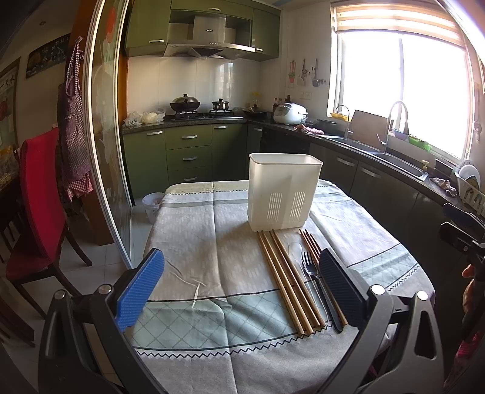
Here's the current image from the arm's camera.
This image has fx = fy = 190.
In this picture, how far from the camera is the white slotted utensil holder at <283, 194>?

~0.360 meters

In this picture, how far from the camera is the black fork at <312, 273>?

~0.300 meters

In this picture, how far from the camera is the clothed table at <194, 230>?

~0.395 meters

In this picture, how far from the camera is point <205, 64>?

~1.812 meters

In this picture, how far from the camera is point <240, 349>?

~0.183 meters

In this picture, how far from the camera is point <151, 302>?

~0.232 meters

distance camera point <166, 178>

~1.763 meters

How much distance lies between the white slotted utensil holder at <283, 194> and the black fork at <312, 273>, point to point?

~0.161 meters

